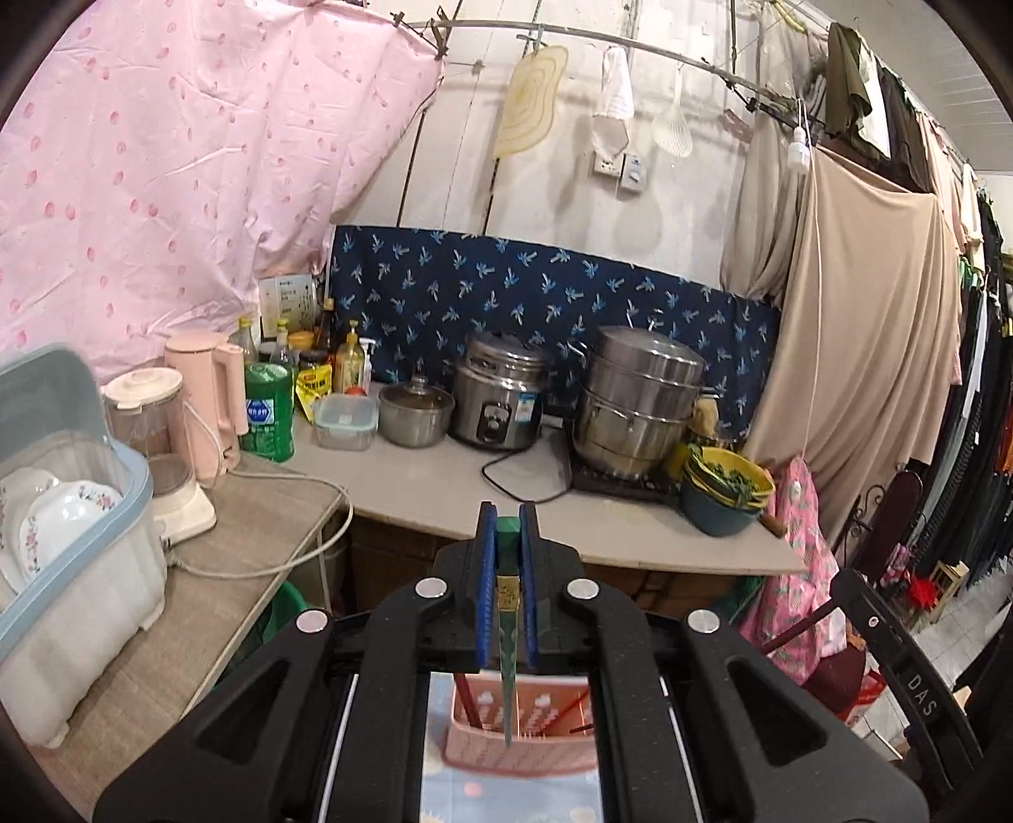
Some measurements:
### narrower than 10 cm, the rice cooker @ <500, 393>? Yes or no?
no

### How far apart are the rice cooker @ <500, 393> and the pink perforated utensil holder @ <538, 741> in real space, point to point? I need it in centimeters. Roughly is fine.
74 cm

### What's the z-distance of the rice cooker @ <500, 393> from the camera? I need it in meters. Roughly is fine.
0.91 m

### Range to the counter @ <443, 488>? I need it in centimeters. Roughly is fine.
79 cm

